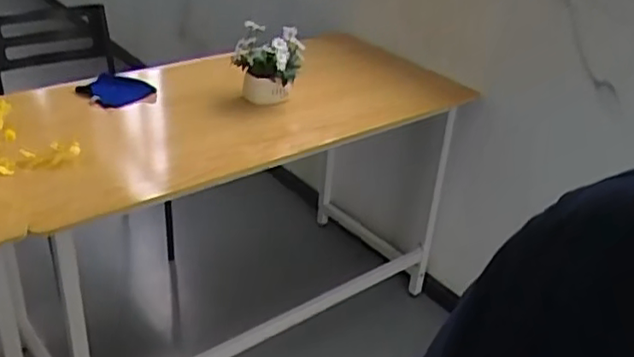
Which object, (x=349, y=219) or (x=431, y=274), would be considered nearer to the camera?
(x=431, y=274)

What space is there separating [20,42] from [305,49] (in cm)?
107.0

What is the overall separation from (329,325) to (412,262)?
350 mm

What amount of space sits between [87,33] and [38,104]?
75.8 cm

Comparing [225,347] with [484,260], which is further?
[484,260]

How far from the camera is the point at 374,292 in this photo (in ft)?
6.463

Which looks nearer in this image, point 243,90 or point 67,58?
point 243,90

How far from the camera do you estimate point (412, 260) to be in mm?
2015

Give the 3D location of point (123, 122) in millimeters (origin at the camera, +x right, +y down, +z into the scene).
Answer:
(-510, -147, 1688)

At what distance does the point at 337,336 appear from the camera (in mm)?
1886

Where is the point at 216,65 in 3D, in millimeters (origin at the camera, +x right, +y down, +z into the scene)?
(-245, -277, 1567)

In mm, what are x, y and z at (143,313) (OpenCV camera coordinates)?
(-552, 430, 2034)

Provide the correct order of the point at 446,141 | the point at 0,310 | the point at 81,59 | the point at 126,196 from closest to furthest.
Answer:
the point at 126,196
the point at 0,310
the point at 446,141
the point at 81,59

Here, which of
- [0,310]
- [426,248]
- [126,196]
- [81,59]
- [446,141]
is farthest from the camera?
[81,59]

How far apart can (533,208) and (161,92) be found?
120.2cm

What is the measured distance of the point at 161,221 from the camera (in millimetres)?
1900

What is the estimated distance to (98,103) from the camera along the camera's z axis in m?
1.545

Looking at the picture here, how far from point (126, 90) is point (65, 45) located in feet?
2.529

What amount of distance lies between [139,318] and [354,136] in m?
1.004

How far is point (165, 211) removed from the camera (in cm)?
187.9

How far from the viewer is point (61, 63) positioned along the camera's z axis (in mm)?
2249

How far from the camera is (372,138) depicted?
154.1 centimetres

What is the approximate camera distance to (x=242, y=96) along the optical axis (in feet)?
5.019
